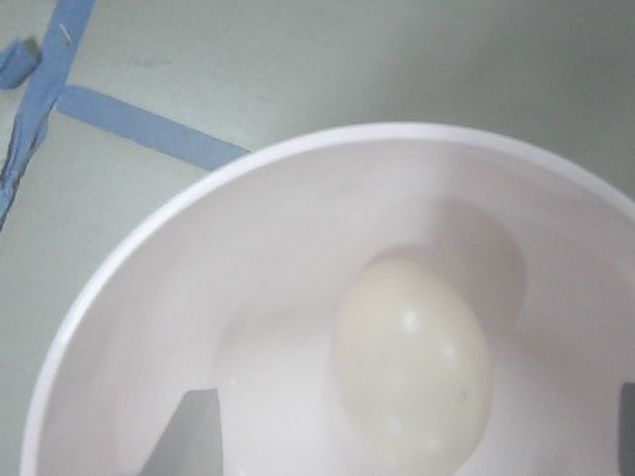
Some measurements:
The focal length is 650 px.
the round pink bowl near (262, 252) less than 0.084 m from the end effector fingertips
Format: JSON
{"answer": true}
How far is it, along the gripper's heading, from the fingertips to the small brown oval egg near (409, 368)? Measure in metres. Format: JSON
{"answer_m": 0.006}
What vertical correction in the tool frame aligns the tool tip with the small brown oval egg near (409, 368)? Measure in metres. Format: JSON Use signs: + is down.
{"down_m": -0.006}
